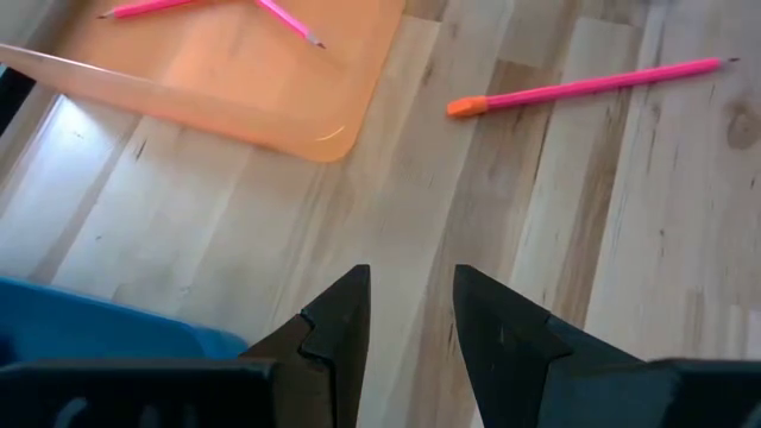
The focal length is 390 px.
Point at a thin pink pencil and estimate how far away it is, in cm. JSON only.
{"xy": [471, 106], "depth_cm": 24.2}
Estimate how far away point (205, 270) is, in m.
0.233
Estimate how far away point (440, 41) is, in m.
0.267
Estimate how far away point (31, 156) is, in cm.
26.8
